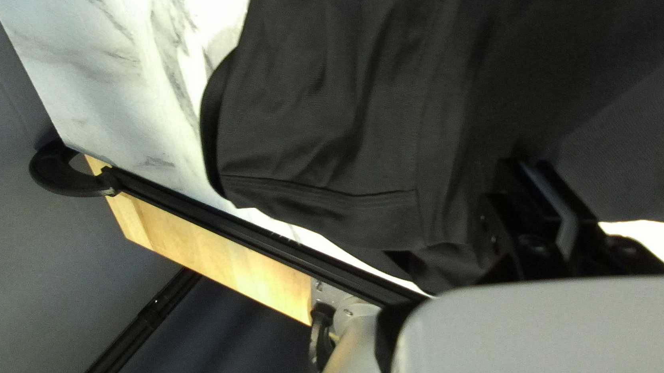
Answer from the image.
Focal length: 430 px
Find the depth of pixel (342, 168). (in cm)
approx. 24.1 cm
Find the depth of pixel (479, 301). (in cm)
approx. 7.3 cm
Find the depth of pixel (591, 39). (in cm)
approx. 14.6 cm
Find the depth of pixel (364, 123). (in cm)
approx. 21.7 cm
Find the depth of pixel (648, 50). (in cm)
approx. 13.9 cm
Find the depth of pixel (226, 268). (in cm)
approx. 50.0 cm
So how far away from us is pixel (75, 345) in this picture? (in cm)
approx. 62.5 cm
